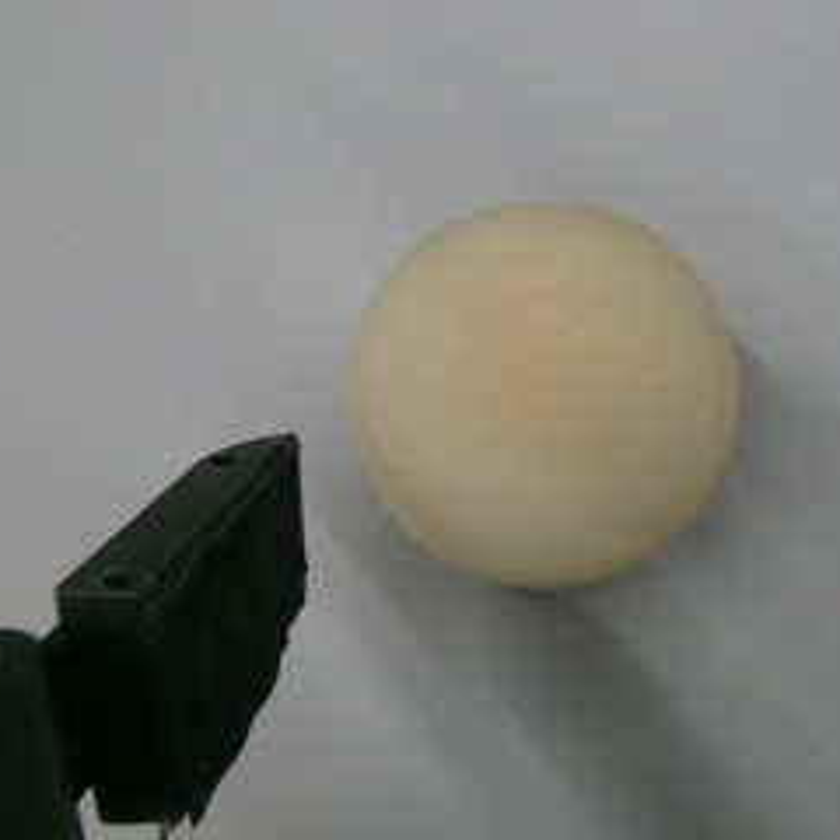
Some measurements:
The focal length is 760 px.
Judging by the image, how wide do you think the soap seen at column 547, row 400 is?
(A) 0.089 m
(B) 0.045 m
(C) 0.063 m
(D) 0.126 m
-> C
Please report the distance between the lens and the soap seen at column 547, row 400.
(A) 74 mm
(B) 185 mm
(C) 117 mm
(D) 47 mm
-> C
